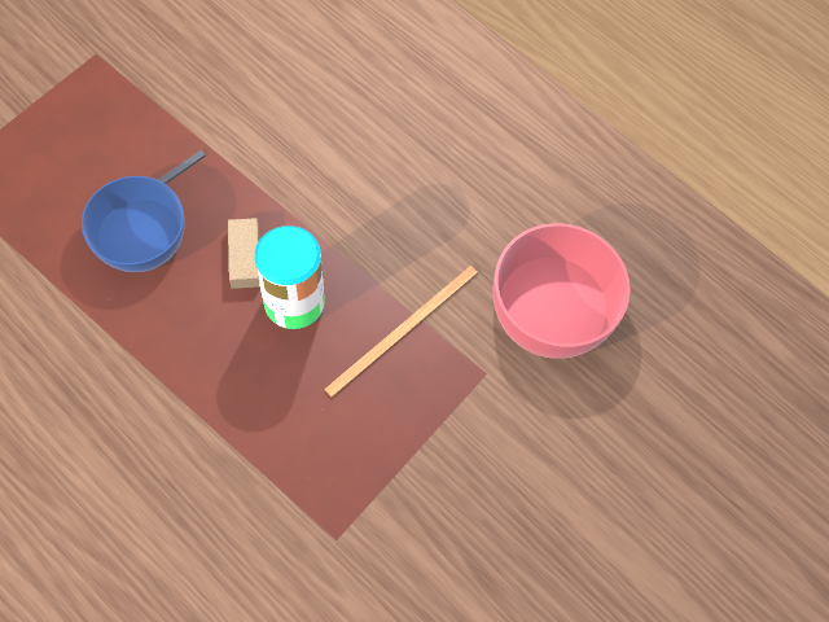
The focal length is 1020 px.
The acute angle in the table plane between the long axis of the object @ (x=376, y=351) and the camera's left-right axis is 43°.
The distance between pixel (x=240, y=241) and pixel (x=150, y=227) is 0.106 m.
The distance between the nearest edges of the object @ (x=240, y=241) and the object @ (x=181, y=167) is 0.094 m.
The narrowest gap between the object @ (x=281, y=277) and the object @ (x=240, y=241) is 0.009 m.
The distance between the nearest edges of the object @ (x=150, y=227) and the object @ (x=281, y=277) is 0.104 m.
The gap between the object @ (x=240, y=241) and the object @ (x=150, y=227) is 0.047 m.
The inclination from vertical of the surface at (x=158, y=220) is 90°.
